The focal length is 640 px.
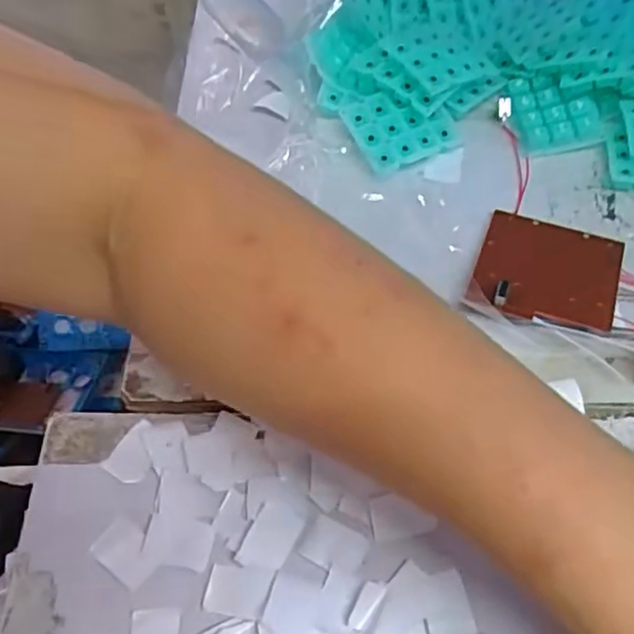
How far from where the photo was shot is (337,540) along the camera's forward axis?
28.3 cm

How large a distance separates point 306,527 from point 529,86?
29.6 centimetres

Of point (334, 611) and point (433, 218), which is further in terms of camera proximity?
point (433, 218)

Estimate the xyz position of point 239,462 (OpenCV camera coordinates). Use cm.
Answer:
(-3.6, 6.9, 30.2)

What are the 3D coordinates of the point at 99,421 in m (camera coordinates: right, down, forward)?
(-0.106, 0.053, 0.322)

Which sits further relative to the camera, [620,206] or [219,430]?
[620,206]

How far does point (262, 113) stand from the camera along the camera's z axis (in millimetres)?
423

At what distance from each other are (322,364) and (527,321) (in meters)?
0.153

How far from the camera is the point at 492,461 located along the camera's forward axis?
173 mm

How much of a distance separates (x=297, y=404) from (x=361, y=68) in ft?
0.859

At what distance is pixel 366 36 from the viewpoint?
405 millimetres

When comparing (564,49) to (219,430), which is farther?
(564,49)

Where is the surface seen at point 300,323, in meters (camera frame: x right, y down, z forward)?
(-0.004, 0.003, 0.197)

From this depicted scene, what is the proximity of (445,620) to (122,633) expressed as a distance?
0.450 ft

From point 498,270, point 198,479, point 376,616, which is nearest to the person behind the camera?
point 376,616

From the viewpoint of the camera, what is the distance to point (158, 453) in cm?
30.8

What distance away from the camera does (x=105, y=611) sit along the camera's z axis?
27.5 cm

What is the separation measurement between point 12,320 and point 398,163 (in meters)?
0.750

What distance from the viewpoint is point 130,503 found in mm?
298

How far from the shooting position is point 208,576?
0.278 meters

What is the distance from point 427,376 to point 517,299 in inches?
5.75

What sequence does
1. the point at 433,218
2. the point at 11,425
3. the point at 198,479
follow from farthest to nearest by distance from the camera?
the point at 11,425, the point at 433,218, the point at 198,479

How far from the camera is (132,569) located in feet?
0.926
